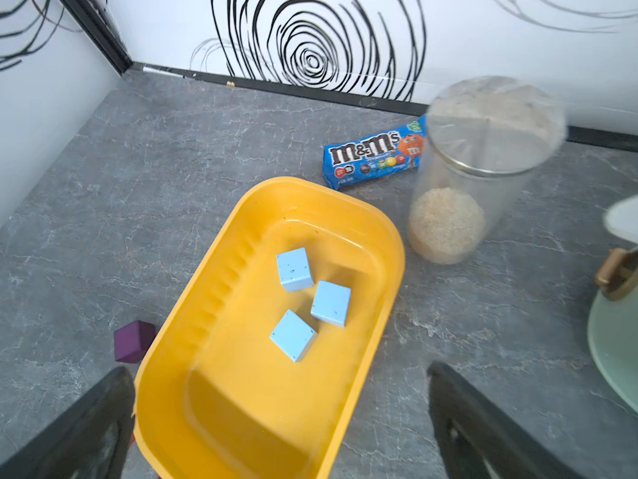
**Question:** Distance from the jaw tips to the candy packet along the approach axis (centimetres)? Number only.
**Answer:** 27.4

**Question:** Does the yellow tub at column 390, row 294 appear on the left or right relative to the tool tip?
**Answer:** right

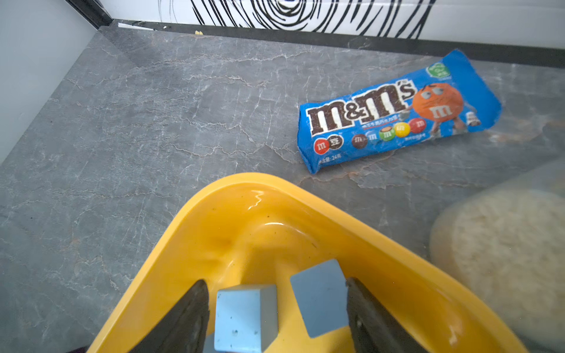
**Question:** Distance from the jaw tips to the blue candy packet at column 398, row 113 along the approach axis (centimetres)? Number only.
**Answer:** 8.9

**Question:** Does the yellow tray at column 244, row 179 appear on the left or right relative to the tool tip?
**Answer:** left

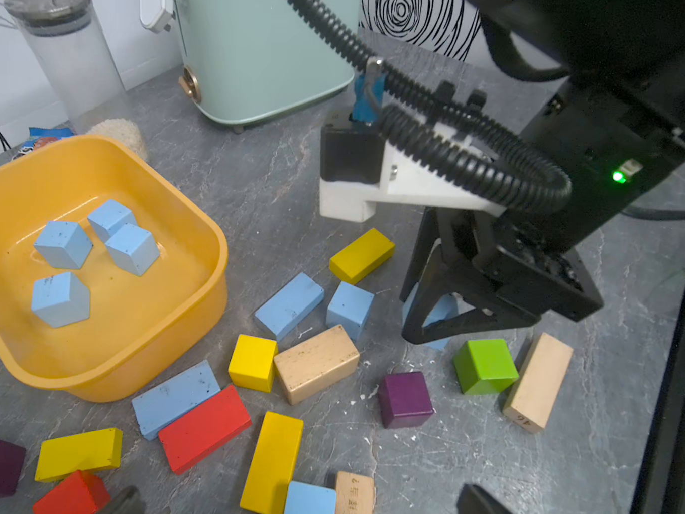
**Question:** Distance from the jaw tips to the green light at column 617, row 177 along the approach axis (centimetres)? Number only.
**Answer:** 8.1

**Question:** Does the green light at column 617, row 177 appear on the left or right relative to the tool tip?
**Answer:** right

